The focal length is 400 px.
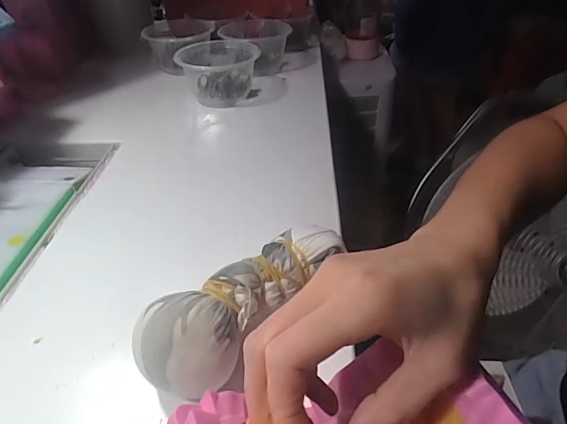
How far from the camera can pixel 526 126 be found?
0.312m

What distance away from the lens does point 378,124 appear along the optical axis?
846 millimetres

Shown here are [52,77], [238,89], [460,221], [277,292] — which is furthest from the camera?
[52,77]

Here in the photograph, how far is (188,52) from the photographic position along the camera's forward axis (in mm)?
572

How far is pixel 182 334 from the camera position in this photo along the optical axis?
21.4 cm

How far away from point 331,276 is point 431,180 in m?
0.738

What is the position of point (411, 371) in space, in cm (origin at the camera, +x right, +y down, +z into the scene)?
(5.1, 6.4, 15.8)

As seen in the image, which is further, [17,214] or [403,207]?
[403,207]

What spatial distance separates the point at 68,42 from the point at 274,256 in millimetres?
649

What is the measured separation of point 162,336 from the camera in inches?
8.32

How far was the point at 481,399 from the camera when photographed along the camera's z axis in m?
0.164

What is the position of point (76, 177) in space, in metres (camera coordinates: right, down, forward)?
(-0.216, -0.036, 0.417)

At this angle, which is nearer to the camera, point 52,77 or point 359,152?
point 52,77

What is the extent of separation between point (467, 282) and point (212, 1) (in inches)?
31.13

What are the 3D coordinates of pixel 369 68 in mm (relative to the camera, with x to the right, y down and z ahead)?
(185, -309, 856)

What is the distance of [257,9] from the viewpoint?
2.730 feet

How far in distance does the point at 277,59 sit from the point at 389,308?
1.966 ft

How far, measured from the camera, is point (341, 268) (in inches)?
6.53

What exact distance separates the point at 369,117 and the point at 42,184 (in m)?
0.623

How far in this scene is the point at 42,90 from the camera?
2.046ft

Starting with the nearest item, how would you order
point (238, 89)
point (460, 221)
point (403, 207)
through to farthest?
1. point (460, 221)
2. point (238, 89)
3. point (403, 207)

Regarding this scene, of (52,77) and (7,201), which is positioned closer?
(7,201)

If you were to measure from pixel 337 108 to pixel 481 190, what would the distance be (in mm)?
590
